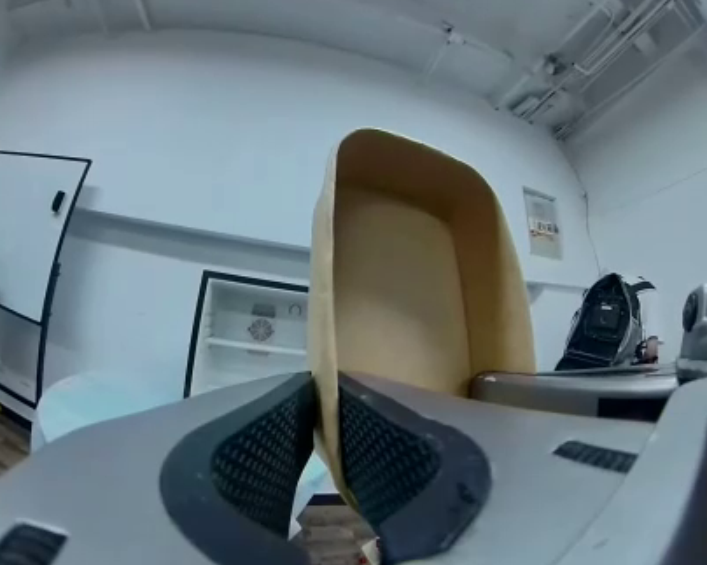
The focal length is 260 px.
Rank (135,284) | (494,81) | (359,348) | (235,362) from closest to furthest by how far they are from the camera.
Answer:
(359,348) → (235,362) → (135,284) → (494,81)

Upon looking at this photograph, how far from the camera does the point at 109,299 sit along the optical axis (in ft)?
3.62

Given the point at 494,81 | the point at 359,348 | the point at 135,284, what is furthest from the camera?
the point at 494,81

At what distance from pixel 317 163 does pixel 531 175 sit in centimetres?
179.1

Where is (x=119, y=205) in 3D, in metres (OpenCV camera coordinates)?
(-1.249, -0.374, 1.060)

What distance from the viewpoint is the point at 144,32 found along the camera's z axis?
1.10m

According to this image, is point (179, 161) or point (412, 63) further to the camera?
point (412, 63)

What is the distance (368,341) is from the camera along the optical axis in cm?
14.0

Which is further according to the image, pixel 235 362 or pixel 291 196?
pixel 291 196

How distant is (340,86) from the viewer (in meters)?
1.50

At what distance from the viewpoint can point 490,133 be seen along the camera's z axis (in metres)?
1.83

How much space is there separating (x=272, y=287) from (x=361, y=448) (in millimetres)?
762

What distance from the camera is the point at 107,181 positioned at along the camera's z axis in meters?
1.04

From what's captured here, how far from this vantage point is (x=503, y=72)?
61.29 inches

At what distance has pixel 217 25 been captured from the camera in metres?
1.23

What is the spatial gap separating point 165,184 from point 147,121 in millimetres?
492

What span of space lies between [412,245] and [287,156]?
4.748ft

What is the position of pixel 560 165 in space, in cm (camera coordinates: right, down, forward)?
(203.6, -104.1, 207.6)

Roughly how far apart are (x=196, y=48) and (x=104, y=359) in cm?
213.8

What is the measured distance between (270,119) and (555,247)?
2.33m

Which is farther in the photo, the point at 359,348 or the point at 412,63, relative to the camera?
the point at 412,63

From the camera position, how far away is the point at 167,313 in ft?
3.95

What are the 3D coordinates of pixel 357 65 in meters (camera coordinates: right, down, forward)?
(0.070, -1.587, 1.558)
